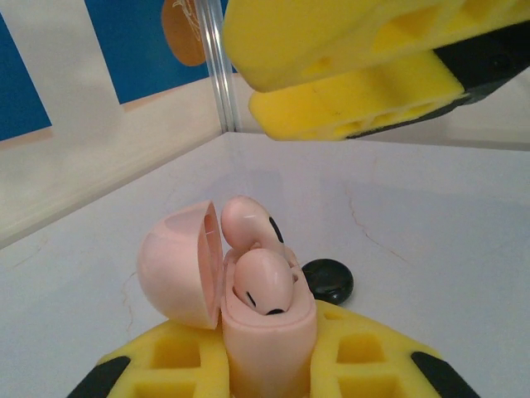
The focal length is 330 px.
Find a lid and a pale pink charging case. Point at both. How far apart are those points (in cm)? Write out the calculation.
Lid: at (180, 252), depth ~ 6.4 cm
Pale pink charging case: at (186, 279), depth ~ 6.2 cm
Gap across the image ~ 0.5 cm
Depth gap = 6.4 - 6.2 = 0.2 cm
Straight-line distance = sqrt(gap across the image**2 + depth gap**2) = sqrt(0.5**2 + 0.2**2) = 0.5 cm
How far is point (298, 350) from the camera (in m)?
0.064
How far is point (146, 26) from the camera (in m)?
0.615
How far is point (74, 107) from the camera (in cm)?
52.5
